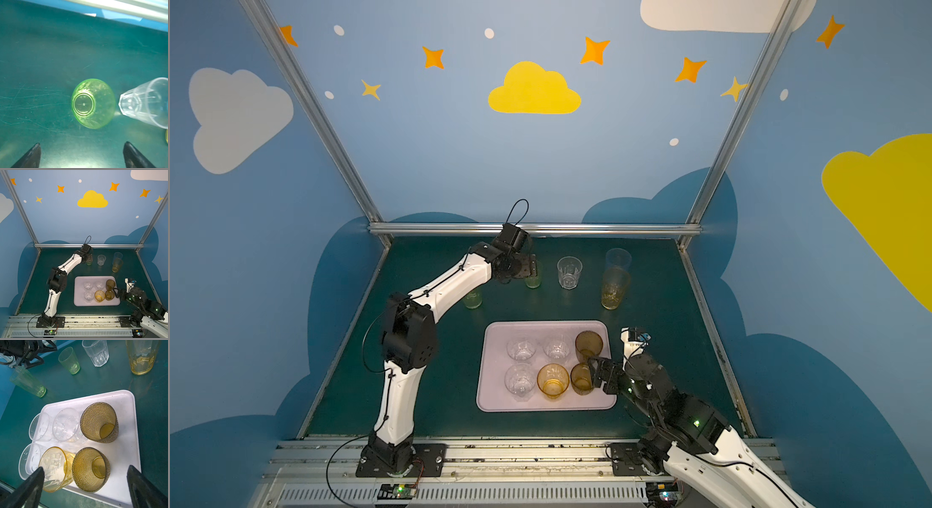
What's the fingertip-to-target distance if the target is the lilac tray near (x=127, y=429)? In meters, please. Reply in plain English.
The gap from the gripper tips to the lilac tray near (x=127, y=429) is around 0.196 meters.
